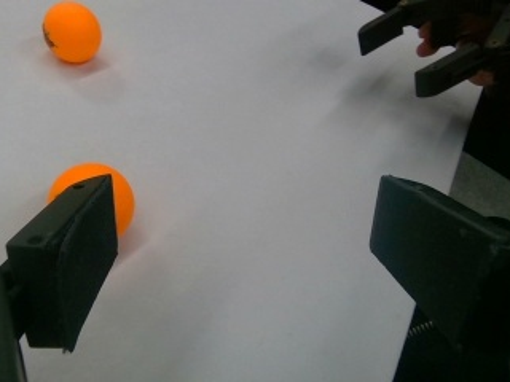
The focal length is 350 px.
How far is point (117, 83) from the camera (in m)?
0.26
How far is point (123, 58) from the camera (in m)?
0.28
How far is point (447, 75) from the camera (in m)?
0.23
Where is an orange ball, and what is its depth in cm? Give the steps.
Position in the image: (70, 27)
Edges: (43, 32), (101, 32)
Span in the image = 101 - 43 = 58 px
Physical span ≈ 3.8 cm
Distance from the camera = focal length × physical span / span in the image = 350 × 3.8 / 58 = 22.9 cm
